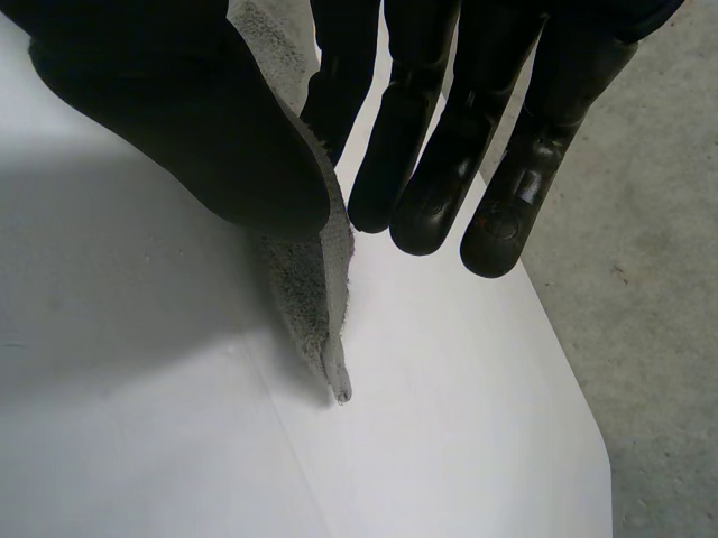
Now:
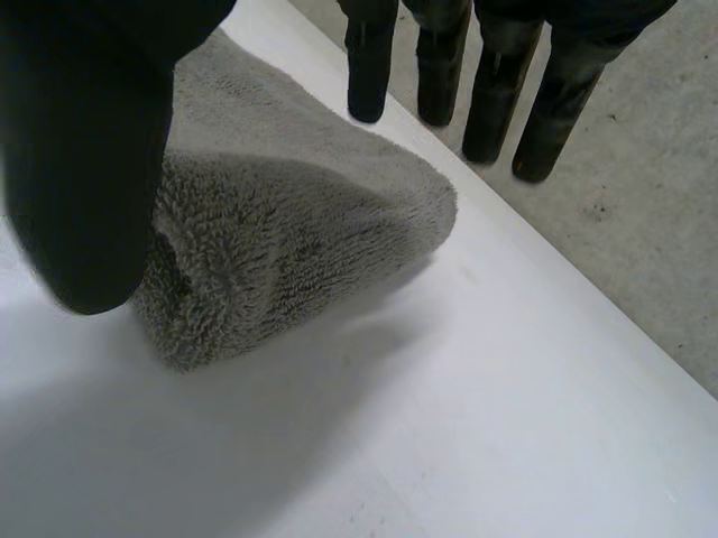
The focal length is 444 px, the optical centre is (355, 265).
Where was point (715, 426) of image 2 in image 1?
[539, 346]
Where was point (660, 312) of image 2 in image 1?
[542, 251]
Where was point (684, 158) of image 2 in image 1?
[615, 119]
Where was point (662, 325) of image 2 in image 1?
[540, 263]
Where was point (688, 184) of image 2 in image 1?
[608, 144]
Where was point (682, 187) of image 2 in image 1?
[603, 145]
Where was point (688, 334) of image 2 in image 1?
[556, 276]
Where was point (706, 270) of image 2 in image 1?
[591, 225]
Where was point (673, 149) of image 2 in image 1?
[610, 107]
